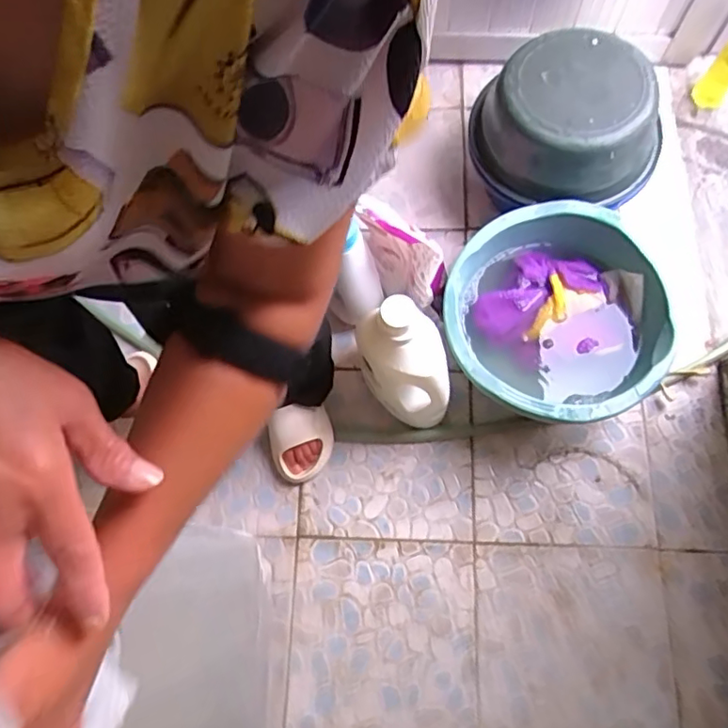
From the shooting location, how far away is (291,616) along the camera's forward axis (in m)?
0.928

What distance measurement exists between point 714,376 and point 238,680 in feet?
2.985

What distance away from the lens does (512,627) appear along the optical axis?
912 mm

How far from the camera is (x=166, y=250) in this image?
27.2 centimetres

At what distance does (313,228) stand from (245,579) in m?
0.702

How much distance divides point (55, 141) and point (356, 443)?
0.862 metres

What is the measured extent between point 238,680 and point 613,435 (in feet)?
2.328

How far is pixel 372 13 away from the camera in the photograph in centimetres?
18.3

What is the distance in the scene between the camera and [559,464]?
3.241 ft

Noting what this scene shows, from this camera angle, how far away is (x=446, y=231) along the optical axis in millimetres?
1186

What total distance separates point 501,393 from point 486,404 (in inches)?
5.25

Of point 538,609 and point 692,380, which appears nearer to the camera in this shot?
point 538,609

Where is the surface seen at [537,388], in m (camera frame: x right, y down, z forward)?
(0.277, 0.040, 0.926)

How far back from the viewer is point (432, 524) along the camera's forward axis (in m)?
0.965

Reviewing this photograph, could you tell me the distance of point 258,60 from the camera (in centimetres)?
18.4

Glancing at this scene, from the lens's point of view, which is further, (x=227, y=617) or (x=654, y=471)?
(x=654, y=471)

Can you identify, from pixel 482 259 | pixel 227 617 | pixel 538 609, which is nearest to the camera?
pixel 227 617

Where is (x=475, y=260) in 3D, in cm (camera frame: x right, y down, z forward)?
(19.4, -18.1, 101.0)

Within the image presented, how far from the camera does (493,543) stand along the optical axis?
95.3 centimetres

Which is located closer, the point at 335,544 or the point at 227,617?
the point at 227,617

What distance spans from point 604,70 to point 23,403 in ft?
3.513

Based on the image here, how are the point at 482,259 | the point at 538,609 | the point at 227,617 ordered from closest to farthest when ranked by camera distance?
the point at 227,617 < the point at 538,609 < the point at 482,259

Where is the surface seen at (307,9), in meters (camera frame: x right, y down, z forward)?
(-0.017, -0.105, 0.171)
